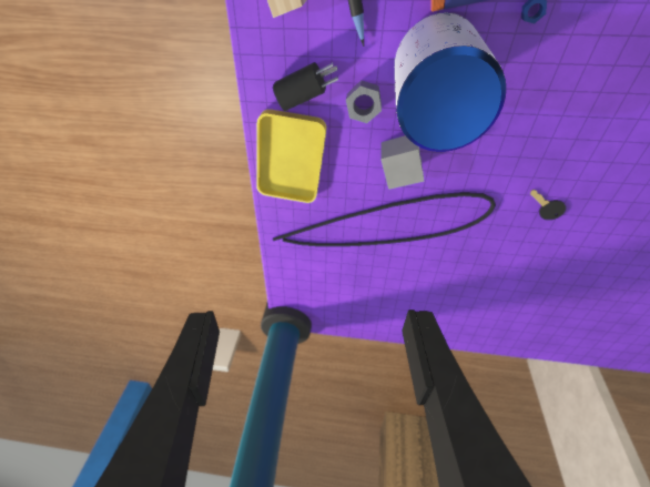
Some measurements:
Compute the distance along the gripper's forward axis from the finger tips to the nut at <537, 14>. In the gripper's forward direction, the gap from the tips to the nut at <537, 14> measures 0.287 meters.
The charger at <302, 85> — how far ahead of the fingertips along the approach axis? Measured along the approach axis, the fingertips are short of the charger at <302, 85> by 0.292 meters.
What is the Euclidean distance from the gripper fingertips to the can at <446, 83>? The can at <446, 83> sits 0.215 meters from the gripper's fingertips.
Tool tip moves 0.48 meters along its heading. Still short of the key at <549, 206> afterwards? no
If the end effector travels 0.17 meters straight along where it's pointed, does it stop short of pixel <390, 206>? yes
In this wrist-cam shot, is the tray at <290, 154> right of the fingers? no
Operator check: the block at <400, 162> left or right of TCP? The side of the gripper that the block at <400, 162> is on is the right.
